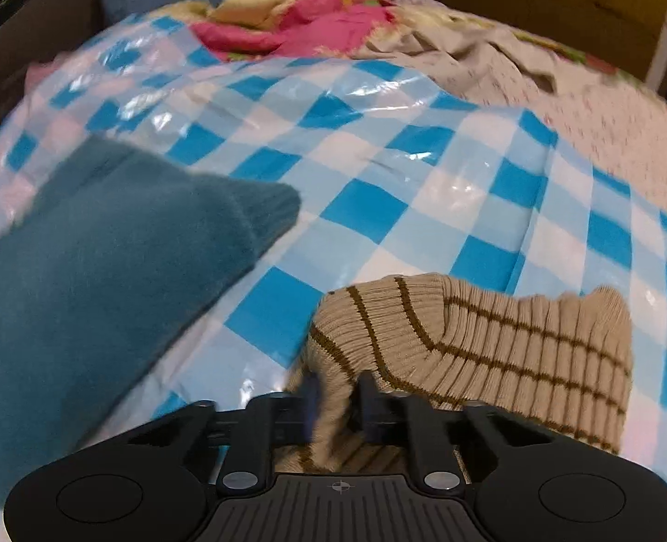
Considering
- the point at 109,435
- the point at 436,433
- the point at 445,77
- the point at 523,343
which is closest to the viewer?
the point at 436,433

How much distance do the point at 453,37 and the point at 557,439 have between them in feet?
2.29

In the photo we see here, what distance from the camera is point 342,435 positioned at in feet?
0.41

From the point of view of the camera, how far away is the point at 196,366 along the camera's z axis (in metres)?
0.20

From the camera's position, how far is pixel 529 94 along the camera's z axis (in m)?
0.44

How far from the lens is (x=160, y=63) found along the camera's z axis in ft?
1.44

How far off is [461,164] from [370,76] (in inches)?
6.67

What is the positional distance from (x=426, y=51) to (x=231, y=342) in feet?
1.94

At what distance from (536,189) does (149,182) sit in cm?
33.1

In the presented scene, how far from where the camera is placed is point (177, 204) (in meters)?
0.20

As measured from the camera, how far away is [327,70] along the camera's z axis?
0.37m

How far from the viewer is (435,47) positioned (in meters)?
0.50

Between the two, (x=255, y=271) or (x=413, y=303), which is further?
(x=255, y=271)

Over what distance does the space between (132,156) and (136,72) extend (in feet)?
1.09

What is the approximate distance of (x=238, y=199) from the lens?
0.22m

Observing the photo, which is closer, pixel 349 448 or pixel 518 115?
pixel 349 448

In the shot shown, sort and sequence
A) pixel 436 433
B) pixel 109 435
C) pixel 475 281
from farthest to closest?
pixel 475 281
pixel 109 435
pixel 436 433

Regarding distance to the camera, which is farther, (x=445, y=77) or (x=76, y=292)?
(x=445, y=77)

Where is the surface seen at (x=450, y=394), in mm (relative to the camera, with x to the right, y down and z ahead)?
(49, 51, 130)

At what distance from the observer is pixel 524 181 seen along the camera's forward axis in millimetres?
290

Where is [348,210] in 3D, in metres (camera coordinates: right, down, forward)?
(0.012, -0.049, 0.274)

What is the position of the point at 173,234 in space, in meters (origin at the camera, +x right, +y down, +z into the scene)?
(-0.098, -0.024, 0.194)

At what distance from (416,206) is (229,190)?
15.0 centimetres
